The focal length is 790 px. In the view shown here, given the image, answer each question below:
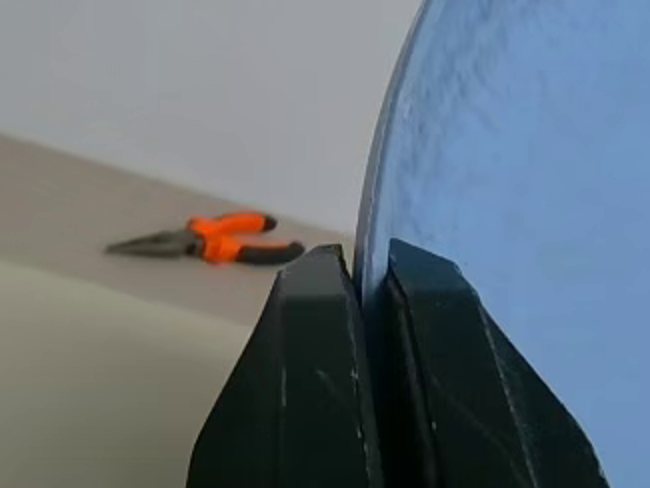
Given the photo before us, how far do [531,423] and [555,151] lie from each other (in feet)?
0.25

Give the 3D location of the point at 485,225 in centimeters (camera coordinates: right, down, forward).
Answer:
(2.5, -0.3, 12.6)

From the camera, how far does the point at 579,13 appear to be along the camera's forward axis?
141mm

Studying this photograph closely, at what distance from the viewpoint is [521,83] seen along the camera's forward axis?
5.23 inches

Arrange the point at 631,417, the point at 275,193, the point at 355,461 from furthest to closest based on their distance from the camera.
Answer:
the point at 275,193
the point at 631,417
the point at 355,461

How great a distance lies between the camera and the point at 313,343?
0.07m

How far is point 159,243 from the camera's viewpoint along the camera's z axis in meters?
0.53

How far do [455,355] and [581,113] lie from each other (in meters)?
0.08

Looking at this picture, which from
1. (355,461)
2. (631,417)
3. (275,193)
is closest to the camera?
(355,461)

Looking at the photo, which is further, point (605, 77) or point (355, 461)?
point (605, 77)

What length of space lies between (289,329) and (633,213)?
90 millimetres

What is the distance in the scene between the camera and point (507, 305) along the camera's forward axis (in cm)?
12.6

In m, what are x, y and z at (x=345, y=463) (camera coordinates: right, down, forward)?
(0.002, 0.017, 0.064)

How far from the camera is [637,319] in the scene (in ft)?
0.46

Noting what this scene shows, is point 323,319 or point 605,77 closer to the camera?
point 323,319

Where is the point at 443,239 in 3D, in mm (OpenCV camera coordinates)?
(18, -1, 120)

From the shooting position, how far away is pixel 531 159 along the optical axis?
0.13 m

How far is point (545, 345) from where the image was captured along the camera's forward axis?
0.13 m

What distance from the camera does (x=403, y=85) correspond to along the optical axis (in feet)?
0.34

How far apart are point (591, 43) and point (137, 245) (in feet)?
1.37
